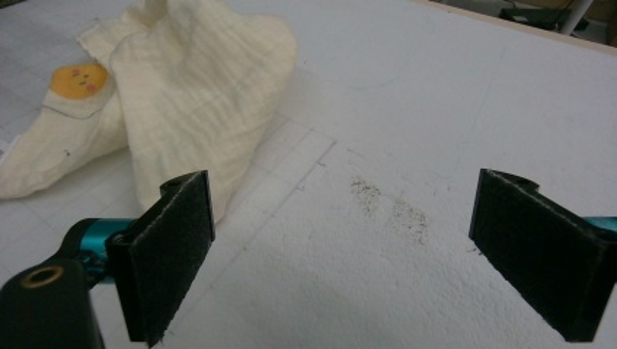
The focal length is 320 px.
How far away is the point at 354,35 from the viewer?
0.31 m

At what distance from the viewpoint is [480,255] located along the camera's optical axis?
16.1cm

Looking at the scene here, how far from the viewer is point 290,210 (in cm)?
17.5

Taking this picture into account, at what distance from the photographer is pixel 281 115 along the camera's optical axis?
8.97 inches

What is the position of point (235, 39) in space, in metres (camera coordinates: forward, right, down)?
(0.185, -0.043, -0.079)

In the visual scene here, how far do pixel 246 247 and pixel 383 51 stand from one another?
0.22m

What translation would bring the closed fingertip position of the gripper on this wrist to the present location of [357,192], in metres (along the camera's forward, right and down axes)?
(0.073, 0.020, 0.004)

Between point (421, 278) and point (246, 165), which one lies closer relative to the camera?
point (421, 278)

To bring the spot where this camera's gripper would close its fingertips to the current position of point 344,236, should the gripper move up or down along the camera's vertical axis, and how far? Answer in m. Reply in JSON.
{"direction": "down", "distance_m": 0.026}

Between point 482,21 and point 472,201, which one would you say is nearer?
point 472,201

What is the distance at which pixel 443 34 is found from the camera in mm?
320

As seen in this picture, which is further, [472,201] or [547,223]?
[472,201]

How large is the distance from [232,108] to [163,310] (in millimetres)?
121

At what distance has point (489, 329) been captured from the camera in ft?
0.45

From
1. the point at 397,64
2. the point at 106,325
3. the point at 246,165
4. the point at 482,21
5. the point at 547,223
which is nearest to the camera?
the point at 547,223

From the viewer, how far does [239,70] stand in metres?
0.18

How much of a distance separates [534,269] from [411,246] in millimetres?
92

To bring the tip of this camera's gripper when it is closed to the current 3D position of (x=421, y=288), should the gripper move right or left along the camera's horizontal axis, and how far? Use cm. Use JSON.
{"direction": "right", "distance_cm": 4.4}

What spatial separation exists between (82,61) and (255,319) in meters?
0.27

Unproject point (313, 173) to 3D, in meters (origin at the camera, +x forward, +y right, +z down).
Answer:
(0.193, 0.003, 0.000)

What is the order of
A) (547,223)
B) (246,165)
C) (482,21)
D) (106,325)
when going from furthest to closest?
(482,21) > (246,165) > (106,325) > (547,223)

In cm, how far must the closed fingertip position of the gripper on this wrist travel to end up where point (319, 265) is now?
5.7

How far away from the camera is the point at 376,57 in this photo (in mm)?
285

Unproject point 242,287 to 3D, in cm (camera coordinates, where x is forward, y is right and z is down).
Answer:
(14.6, -3.1, 5.3)

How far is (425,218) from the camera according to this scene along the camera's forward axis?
0.572ft

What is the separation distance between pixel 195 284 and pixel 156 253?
0.287 ft

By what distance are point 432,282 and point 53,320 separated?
145 mm
